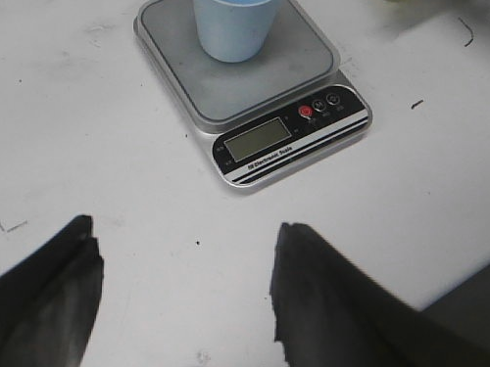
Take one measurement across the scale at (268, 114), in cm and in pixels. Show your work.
Real size ~ 14.4 cm
Opposite edges: (183, 110), (319, 32)
Size in pixels = sqrt((319 - 183)**2 + (110 - 32)**2) = 157 px
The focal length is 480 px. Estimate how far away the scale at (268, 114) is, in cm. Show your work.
Distance from the camera = focal length * real size / size in pixels = 480 * 14.4 / 157 = 44.0 cm
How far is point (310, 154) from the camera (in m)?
0.40
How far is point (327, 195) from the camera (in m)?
0.40
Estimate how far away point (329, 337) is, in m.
0.09
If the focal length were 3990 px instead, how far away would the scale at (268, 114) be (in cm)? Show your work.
Distance from the camera = focal length * real size / size in pixels = 3990 * 14.4 / 157 = 366.0 cm
